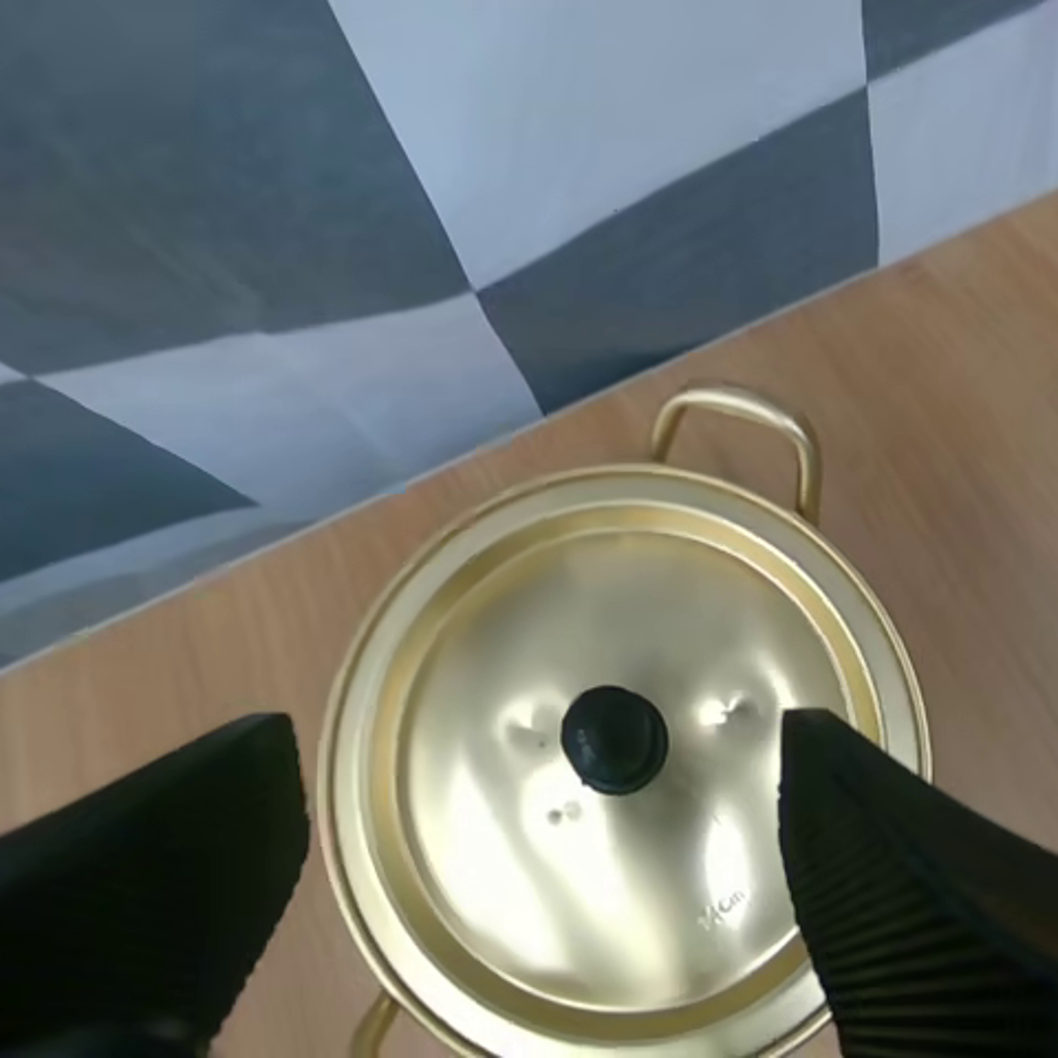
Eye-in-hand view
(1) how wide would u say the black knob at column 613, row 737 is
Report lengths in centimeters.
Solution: about 2.9 centimeters
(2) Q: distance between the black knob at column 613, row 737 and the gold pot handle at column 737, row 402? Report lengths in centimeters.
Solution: about 10.0 centimeters
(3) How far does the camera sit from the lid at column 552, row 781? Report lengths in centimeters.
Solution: about 23.8 centimeters
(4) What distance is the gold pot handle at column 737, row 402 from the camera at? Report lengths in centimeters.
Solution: about 24.6 centimeters
